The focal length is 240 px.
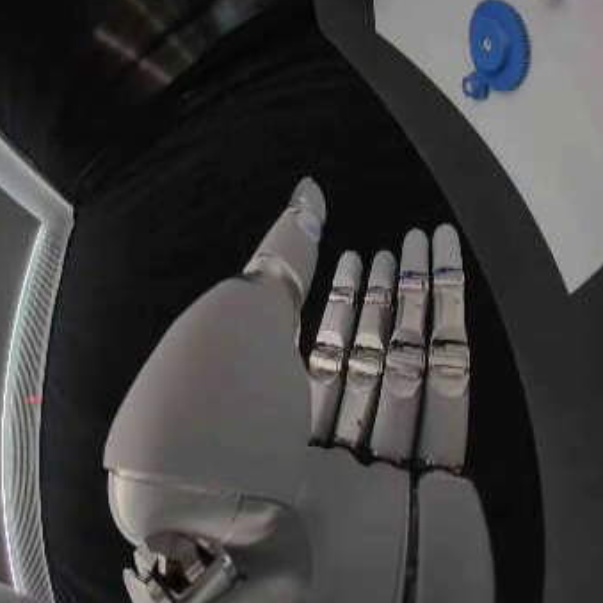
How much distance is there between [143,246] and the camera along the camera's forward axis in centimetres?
97.8

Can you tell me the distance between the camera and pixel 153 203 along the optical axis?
1.041 metres

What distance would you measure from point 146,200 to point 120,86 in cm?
60.5

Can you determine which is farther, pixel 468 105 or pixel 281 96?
pixel 281 96

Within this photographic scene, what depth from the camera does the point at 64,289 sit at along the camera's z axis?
3.660 ft

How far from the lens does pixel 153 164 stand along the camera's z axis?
114.5 centimetres

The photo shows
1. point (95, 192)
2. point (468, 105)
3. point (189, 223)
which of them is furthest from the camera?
point (95, 192)

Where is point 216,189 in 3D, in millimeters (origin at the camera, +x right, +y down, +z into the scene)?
(-355, -382, 938)

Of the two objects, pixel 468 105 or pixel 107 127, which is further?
pixel 107 127

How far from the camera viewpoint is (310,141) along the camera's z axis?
2.898ft

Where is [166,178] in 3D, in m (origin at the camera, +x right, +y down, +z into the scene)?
(-0.690, -0.516, 1.067)

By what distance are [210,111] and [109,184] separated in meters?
0.853

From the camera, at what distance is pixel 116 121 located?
1.069m

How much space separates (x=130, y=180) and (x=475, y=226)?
1.644 m

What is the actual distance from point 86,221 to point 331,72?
173.2 cm

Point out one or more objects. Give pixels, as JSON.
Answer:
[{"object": "gear", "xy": [497, 43]}]

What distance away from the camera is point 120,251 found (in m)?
1.023

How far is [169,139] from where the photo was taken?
1166 mm
